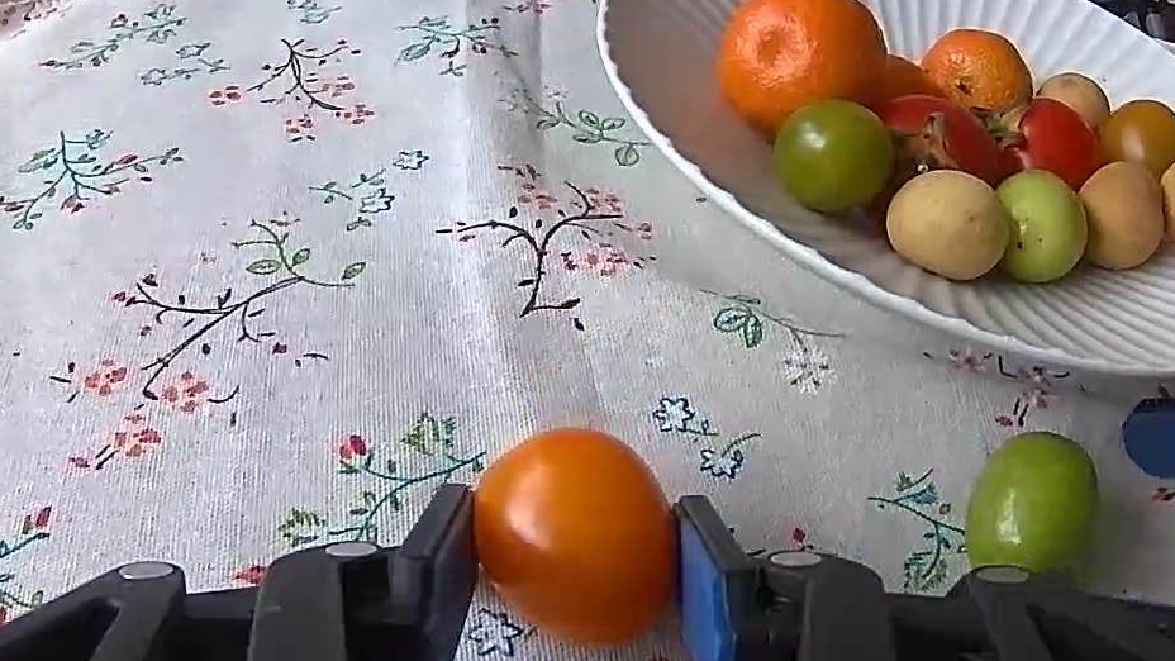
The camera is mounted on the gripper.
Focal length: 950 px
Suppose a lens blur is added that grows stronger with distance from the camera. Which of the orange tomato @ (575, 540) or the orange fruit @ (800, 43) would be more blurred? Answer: The orange fruit
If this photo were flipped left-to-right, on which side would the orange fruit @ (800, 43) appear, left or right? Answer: Left
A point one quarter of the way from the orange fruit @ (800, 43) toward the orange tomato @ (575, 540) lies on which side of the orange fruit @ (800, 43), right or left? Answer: Left
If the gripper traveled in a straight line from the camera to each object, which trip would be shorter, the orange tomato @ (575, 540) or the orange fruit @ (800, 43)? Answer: The orange tomato
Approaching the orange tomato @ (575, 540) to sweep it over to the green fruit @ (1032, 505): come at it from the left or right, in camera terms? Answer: Left
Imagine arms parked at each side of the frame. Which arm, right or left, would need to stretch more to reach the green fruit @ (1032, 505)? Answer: Left
